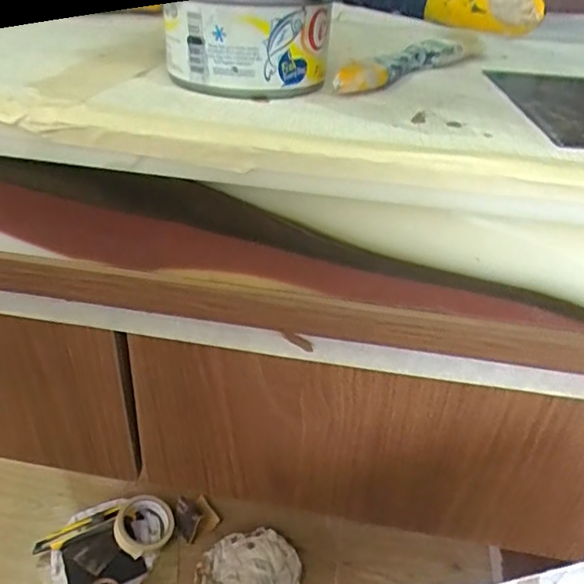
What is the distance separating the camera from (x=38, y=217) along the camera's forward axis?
244mm

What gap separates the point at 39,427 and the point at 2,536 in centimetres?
78.6

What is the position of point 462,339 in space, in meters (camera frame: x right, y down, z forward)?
(0.076, 0.021, 0.239)

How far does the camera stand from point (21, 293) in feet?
0.87

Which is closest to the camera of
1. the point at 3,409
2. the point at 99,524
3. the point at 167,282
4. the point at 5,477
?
the point at 167,282

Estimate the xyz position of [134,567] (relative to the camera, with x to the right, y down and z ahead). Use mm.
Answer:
(-261, 457, 887)

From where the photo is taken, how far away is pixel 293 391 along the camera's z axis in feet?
0.94

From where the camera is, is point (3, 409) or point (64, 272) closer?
point (64, 272)

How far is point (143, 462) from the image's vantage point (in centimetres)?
34.6

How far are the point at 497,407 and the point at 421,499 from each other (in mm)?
89

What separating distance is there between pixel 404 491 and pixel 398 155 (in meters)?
0.21

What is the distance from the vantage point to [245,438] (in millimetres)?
313

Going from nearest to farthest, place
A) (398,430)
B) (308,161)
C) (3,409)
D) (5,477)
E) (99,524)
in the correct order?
(308,161) → (398,430) → (3,409) → (99,524) → (5,477)

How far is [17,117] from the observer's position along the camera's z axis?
0.693 ft

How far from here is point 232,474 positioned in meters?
0.34

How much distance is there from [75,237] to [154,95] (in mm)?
78

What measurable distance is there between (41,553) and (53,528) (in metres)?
0.04

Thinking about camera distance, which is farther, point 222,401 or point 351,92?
point 222,401

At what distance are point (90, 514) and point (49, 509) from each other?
0.297 feet

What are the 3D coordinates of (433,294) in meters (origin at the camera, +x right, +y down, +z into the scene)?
(0.061, 0.001, 0.233)

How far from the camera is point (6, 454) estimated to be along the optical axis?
0.36m

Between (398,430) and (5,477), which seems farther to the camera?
(5,477)

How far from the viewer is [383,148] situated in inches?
8.06
